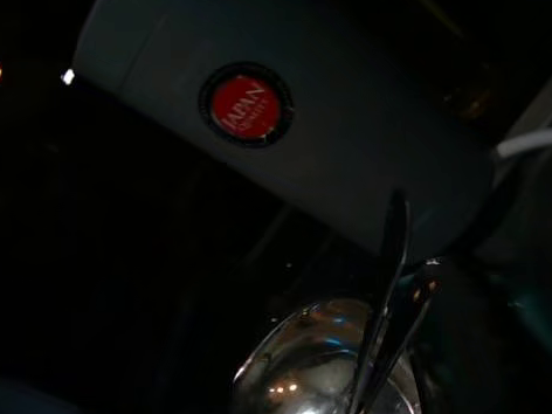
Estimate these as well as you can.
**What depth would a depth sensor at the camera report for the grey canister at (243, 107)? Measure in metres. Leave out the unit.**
0.232

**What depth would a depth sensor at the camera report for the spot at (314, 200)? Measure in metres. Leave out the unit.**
0.266

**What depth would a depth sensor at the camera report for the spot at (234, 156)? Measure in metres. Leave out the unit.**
0.248

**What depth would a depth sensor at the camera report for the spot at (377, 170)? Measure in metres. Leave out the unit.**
0.258

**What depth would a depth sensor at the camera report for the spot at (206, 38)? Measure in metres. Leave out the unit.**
0.220

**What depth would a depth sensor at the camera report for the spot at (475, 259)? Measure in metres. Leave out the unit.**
0.294

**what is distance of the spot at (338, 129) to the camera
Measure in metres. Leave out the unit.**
0.245

